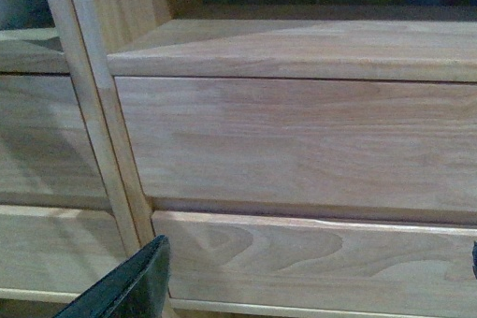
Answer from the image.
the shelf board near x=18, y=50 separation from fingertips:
383 millimeters.
